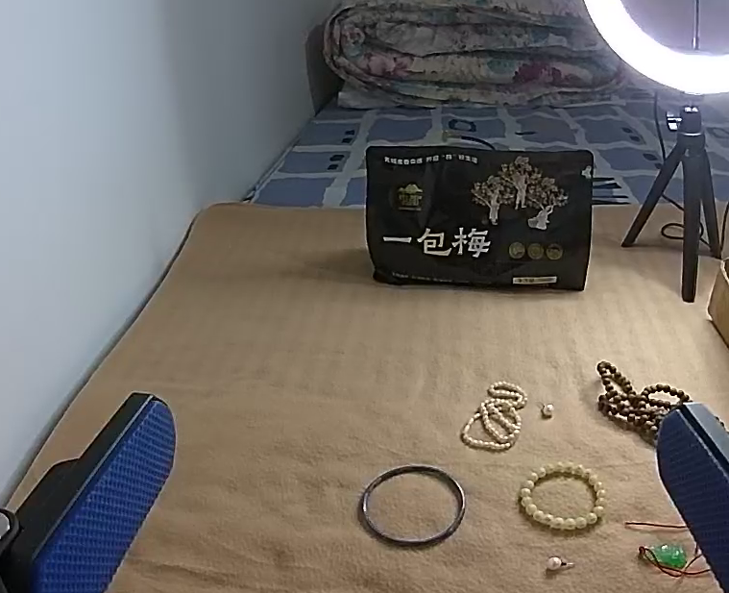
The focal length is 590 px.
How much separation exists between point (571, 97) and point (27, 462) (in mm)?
1290

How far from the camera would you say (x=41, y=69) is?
444mm

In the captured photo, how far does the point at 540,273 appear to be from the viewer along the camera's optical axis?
1.963ft

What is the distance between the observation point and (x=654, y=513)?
35.4cm

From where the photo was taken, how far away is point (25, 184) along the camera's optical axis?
44.5cm

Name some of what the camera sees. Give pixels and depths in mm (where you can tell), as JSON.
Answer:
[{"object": "dark bangle", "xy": [411, 502]}, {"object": "pale bead bracelet", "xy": [560, 495]}, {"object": "cream bead strand", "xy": [493, 413]}, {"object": "brown bead necklace", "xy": [640, 399]}, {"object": "green pendant", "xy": [668, 555], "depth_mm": 323}]

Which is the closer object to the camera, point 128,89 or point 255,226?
point 128,89

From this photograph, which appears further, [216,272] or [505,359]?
[216,272]

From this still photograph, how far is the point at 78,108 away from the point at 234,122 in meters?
0.41

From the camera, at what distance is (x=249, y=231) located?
0.77 meters

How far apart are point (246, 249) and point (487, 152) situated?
0.33m

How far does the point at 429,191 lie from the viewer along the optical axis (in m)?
0.60

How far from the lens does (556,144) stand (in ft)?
3.42

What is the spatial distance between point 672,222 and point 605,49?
674mm

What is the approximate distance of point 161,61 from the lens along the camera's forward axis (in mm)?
654

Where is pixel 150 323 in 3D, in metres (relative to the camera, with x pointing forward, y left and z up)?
(0.605, 0.229, -0.032)

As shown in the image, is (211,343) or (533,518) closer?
(533,518)

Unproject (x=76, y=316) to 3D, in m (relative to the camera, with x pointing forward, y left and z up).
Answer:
(0.529, 0.280, -0.025)
